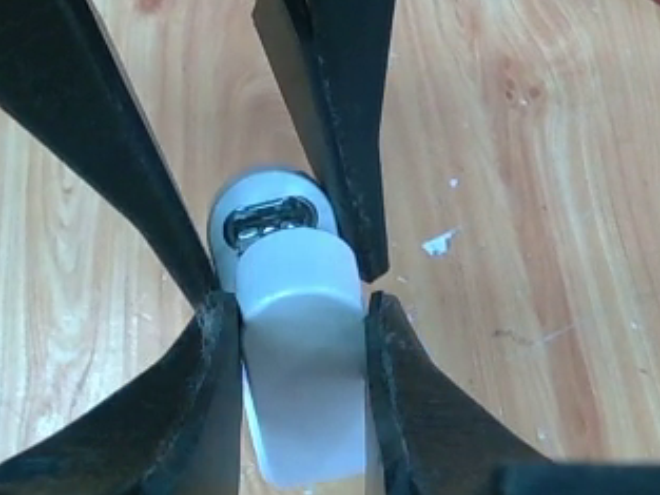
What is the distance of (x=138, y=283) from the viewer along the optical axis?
0.319 m

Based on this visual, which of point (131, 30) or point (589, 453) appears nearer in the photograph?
point (589, 453)

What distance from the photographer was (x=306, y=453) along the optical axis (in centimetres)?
16.0

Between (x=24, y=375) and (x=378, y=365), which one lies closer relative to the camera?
(x=378, y=365)

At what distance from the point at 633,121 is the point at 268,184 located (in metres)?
0.234

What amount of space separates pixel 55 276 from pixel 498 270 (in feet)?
0.564

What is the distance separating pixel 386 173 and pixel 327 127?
19.6cm

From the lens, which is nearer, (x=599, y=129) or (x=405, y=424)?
(x=405, y=424)

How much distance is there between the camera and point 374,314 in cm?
13.2

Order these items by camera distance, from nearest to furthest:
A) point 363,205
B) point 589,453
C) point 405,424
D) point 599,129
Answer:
point 405,424 < point 363,205 < point 589,453 < point 599,129

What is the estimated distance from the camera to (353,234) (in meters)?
0.166

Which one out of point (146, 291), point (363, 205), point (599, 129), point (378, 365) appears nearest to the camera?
point (378, 365)

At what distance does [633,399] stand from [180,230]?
8.43 inches

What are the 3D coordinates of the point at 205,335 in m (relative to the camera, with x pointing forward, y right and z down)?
(0.121, -0.018, 0.013)

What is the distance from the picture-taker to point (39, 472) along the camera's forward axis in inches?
2.88

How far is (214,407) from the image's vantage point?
9.7 centimetres

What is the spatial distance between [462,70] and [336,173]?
0.730ft

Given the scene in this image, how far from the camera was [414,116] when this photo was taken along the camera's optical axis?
34.8cm

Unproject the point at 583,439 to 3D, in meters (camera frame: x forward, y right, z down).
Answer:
(0.296, 0.091, 0.069)

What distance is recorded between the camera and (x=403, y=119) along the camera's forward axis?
13.67 inches

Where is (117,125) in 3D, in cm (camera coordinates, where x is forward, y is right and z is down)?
(12.7, -3.3, -1.9)

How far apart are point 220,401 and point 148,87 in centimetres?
28.0

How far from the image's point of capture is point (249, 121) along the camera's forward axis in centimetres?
34.7
